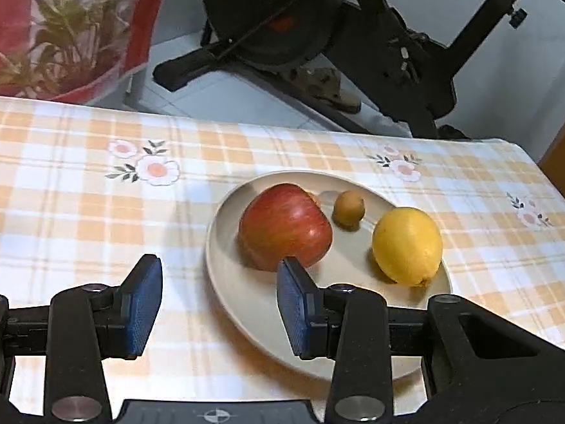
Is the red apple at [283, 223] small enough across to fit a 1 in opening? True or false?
False.
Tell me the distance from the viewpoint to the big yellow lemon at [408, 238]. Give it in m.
It's about 0.34 m away.
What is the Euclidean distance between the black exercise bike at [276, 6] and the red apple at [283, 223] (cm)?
~113 cm
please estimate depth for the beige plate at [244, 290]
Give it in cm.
33 cm, roughly.
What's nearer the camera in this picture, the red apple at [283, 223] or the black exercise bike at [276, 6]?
The red apple, I think.
